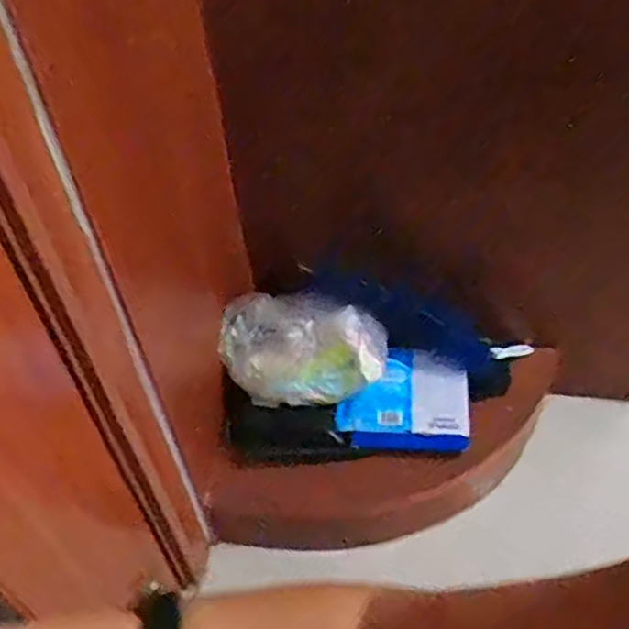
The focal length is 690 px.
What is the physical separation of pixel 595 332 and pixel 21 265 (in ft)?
2.47

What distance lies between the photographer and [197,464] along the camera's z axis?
3.009ft

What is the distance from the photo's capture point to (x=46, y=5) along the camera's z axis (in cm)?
73.6

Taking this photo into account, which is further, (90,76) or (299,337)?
(299,337)

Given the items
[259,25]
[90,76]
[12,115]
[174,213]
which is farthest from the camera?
[174,213]

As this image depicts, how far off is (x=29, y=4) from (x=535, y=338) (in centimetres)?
75.1

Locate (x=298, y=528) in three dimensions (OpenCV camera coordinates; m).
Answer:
(-0.022, 0.298, 0.947)

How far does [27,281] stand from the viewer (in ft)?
1.67

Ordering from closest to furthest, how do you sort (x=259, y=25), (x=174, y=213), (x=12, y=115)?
(x=12, y=115) → (x=259, y=25) → (x=174, y=213)

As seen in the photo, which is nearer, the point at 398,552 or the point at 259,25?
the point at 259,25

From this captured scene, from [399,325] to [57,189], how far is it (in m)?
0.57

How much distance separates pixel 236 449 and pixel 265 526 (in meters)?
0.12

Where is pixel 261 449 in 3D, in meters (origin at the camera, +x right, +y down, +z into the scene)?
(-0.071, 0.183, 0.922)

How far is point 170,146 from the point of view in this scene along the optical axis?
823 millimetres

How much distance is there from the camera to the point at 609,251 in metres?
0.81

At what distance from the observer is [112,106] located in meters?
0.80

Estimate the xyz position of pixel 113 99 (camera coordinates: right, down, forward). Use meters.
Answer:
(-0.231, -0.246, 0.799)

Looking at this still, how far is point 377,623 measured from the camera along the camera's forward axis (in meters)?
0.36

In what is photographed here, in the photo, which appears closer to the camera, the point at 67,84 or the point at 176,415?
the point at 67,84

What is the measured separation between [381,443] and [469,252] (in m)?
0.27

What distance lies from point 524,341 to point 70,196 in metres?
0.68

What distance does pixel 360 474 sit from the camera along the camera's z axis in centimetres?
94.0

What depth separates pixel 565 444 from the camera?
1.01m
